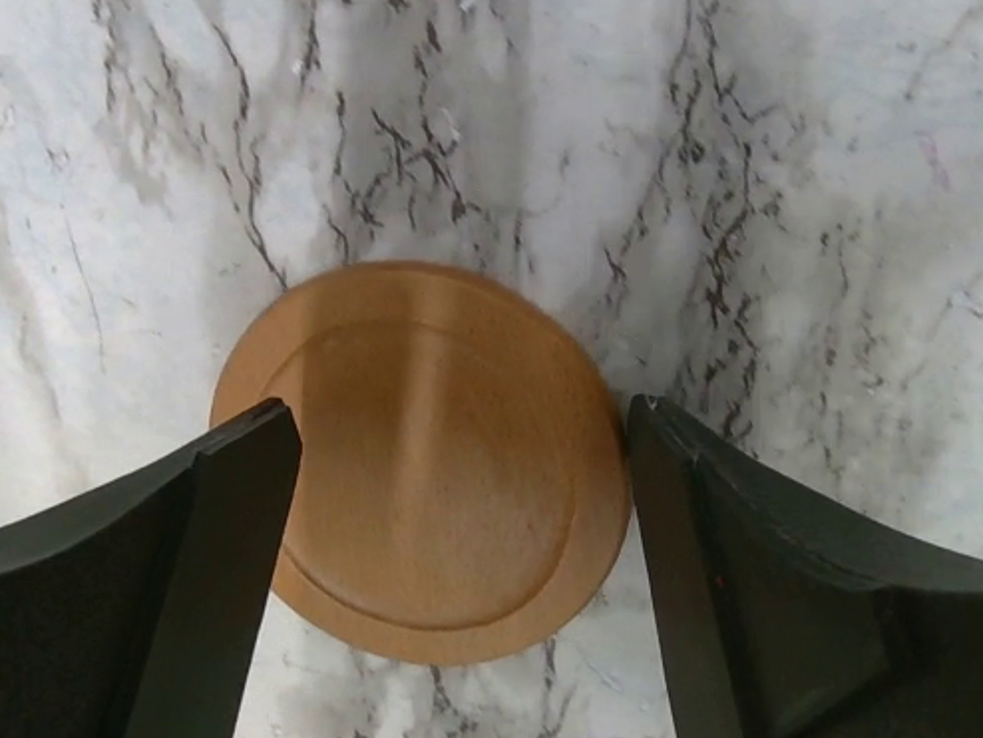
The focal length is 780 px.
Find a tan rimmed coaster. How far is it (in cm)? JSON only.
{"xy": [458, 522], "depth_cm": 15.9}
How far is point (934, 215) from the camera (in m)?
0.132
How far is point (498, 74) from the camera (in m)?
0.140
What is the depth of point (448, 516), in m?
0.159
